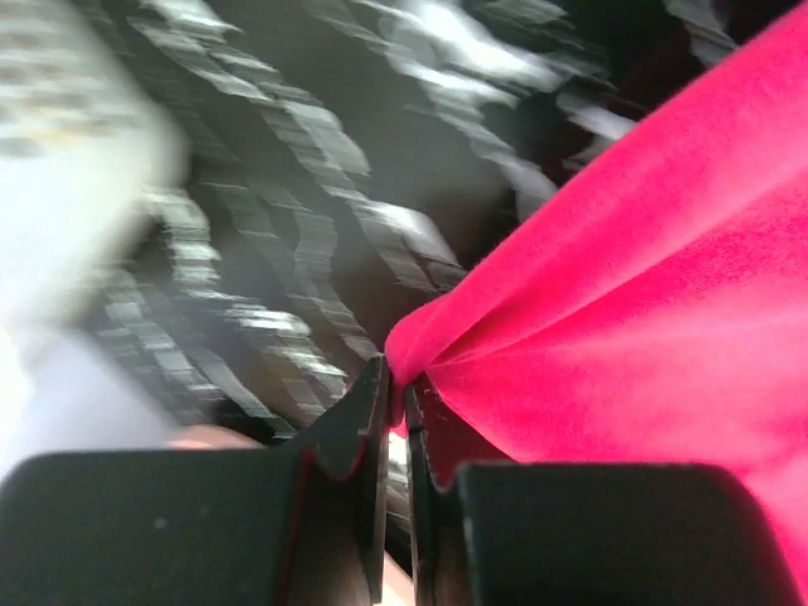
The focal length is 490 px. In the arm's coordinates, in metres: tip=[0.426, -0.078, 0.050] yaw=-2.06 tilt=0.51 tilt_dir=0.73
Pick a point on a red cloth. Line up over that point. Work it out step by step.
Red cloth: pixel (633, 328)
Where the gripper would land: (452, 299)
Gap right in the picture: about 0.058 m
Gap up in the picture: about 0.023 m (measured in the arm's xy plane; from this camera angle, the point appears below the landing spot)
Picture right, in the arm's axes = (cos(yaw), sin(yaw)) = (cos(-2.06), sin(-2.06)) = (-0.470, -0.883)
Picture up, in the arm's axes = (-sin(yaw), cos(yaw)) = (0.883, -0.470)
Move = gap right * picture right + gap up * picture up = 0.058 * (-0.470, -0.883) + 0.023 * (0.883, -0.470) = (-0.007, -0.062) m
Target = tip + move = (0.426, -0.078) + (-0.007, -0.062) = (0.419, -0.140) m
Length of the move = sqrt((-0.007)^2 + (-0.062)^2) = 0.062 m
Lined up before the move (within 0.02 m)? 0.062 >= 0.02, so no
